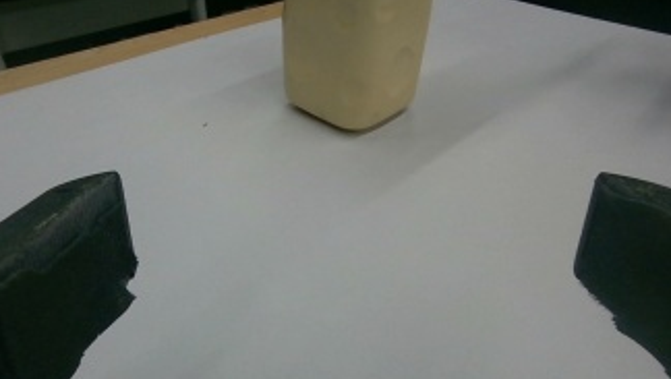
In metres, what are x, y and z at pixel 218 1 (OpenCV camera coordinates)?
(-0.495, -0.794, 1.906)

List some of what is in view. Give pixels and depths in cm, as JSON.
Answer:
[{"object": "cream square cup", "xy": [359, 40], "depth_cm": 27.9}]

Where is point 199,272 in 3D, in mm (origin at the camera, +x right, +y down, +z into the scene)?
(-67, 41, 217)

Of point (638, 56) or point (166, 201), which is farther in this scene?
point (638, 56)

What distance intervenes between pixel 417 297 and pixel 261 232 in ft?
0.289

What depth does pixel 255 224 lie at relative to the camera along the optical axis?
24.7cm

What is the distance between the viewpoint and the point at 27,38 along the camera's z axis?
144.7cm

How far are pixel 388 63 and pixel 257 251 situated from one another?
0.502 feet

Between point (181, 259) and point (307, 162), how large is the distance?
10.9 centimetres

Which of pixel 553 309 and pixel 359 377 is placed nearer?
pixel 359 377

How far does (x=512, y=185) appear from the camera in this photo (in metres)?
0.291

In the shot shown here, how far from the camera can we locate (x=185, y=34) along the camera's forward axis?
1.691 ft

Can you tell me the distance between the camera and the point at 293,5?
296mm

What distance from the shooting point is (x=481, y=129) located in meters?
0.346

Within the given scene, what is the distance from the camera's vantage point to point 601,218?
80 mm

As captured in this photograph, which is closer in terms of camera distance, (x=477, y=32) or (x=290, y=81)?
(x=290, y=81)

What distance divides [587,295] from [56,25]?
176.6 centimetres

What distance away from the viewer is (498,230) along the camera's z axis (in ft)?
0.837
